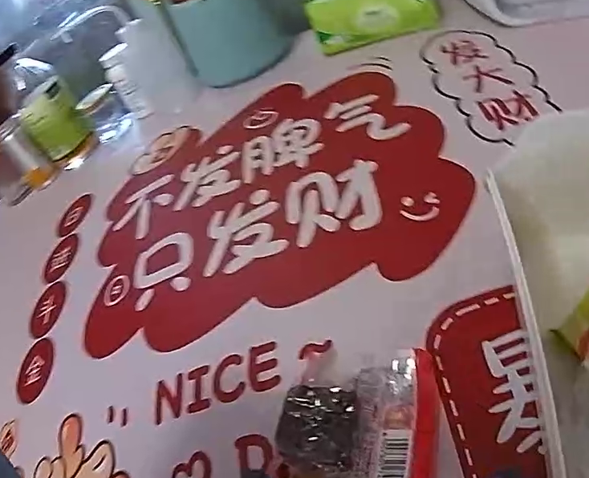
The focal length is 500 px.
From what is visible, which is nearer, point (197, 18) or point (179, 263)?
point (179, 263)

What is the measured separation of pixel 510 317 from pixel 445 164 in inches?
5.34

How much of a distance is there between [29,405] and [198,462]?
0.653ft

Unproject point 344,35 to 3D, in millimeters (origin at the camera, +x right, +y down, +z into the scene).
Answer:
(44, -220, 494)

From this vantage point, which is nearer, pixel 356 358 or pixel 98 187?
pixel 356 358

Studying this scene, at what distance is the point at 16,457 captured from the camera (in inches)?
12.82

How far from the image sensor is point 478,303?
0.821 ft

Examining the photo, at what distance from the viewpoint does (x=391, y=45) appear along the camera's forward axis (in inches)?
19.22

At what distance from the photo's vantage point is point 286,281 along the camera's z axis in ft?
1.040

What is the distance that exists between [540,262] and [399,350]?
93 mm

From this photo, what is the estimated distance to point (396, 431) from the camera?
0.218 metres

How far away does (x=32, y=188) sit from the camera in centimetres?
64.7

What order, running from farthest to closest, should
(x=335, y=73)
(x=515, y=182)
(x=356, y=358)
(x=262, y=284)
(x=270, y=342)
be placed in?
1. (x=335, y=73)
2. (x=262, y=284)
3. (x=270, y=342)
4. (x=356, y=358)
5. (x=515, y=182)

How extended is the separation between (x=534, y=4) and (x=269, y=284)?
0.383 metres

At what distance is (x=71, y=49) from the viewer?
58.8 cm

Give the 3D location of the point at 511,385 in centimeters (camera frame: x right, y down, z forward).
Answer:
(10.5, 6.9, 21.2)

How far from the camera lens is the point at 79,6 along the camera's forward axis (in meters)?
0.567

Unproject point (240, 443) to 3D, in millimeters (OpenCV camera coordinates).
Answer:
(-32, 110, 252)

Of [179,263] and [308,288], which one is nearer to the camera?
[308,288]

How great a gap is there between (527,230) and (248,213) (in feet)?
0.688

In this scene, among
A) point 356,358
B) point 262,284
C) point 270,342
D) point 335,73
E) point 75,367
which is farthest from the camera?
point 335,73

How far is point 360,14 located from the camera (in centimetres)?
47.7

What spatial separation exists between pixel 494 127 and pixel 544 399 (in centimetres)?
26.5
